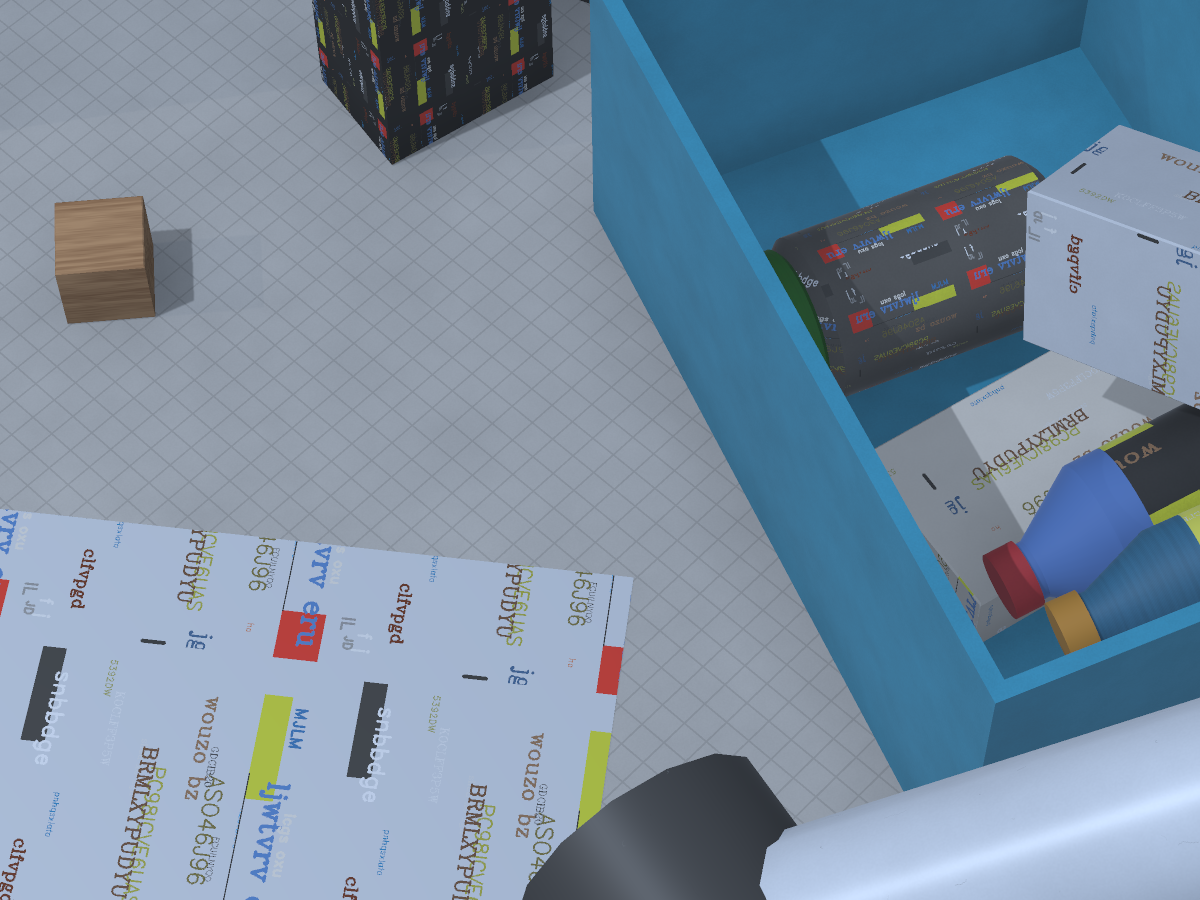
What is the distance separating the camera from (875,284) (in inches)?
57.21

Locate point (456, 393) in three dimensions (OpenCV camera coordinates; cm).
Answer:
(-6.5, -2.6, 151.6)

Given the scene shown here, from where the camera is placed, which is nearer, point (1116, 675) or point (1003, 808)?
point (1003, 808)

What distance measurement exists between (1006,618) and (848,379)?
0.412 feet

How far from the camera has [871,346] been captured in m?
1.457

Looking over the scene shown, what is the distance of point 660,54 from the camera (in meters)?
1.478

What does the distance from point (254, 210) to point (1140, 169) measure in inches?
17.07

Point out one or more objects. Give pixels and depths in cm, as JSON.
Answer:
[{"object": "jar", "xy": [913, 274], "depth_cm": 145.7}]

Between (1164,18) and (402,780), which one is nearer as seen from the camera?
(402,780)

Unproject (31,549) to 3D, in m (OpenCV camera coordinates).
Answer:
(-0.251, 0.044, 1.474)

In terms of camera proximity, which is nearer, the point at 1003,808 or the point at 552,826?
the point at 1003,808

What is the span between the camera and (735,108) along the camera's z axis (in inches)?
60.45

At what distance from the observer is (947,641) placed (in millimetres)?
1270

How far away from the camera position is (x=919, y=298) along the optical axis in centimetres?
145.7

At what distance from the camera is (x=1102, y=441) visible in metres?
1.451

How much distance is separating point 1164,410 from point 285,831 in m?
0.421

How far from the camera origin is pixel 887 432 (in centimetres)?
149.9

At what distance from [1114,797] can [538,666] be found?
540mm
